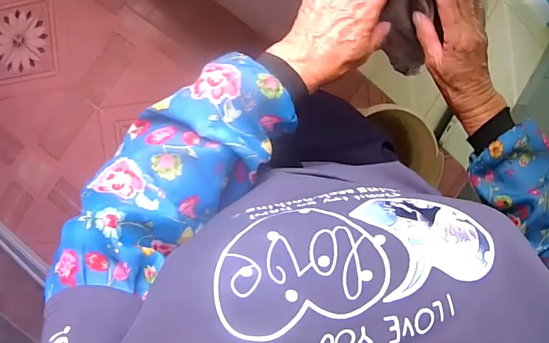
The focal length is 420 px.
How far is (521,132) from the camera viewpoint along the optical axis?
0.37 metres

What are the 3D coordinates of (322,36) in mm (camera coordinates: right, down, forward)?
(45, -120, 365)

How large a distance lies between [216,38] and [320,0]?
85.8 centimetres

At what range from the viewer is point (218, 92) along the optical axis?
32.2 cm

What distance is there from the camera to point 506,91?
128.2cm

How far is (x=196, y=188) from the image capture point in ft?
1.03

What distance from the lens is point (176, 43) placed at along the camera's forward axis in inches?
46.04

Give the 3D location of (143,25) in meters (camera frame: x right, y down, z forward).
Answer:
(-0.382, -0.421, 1.134)

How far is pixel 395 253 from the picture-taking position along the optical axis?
21.1 centimetres

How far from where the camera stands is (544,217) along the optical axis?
34.2 cm

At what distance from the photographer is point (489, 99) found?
0.39 meters

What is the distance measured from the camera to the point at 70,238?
24.9cm

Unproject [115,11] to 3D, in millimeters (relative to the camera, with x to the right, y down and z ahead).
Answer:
(-466, -463, 1109)

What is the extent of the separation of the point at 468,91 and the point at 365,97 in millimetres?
872
